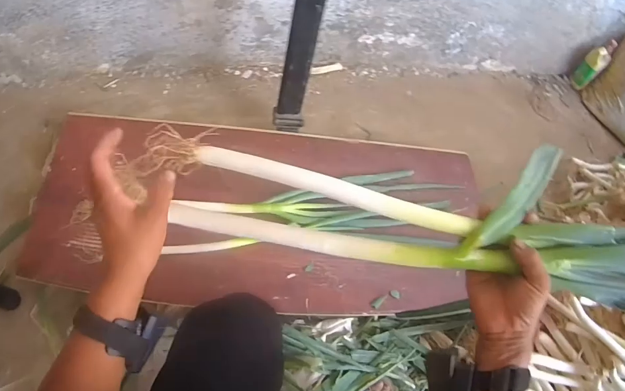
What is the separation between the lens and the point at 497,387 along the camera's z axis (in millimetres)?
320

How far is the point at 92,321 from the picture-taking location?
0.992 ft

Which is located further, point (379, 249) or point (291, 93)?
point (291, 93)

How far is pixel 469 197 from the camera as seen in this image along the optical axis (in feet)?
3.055

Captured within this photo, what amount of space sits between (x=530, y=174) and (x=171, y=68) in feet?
3.220

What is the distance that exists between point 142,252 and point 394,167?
677 mm

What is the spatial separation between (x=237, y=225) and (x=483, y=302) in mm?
258

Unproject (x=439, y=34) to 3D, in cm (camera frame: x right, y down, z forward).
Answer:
(39.9, -47.9, 113.8)

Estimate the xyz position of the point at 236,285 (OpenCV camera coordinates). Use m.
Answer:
(-0.132, 0.161, 0.705)

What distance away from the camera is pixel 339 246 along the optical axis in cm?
38.1

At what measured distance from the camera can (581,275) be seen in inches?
14.01

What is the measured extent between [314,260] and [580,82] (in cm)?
132.2

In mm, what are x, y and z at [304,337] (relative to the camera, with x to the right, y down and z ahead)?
(-11, 271, 745)

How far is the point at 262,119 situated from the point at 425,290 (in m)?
0.573

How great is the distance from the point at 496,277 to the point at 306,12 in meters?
0.558

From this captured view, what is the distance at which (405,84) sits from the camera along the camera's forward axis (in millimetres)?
1239

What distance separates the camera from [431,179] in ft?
2.986

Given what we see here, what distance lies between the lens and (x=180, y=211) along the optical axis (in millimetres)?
421

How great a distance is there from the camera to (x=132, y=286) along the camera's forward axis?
1.071 ft
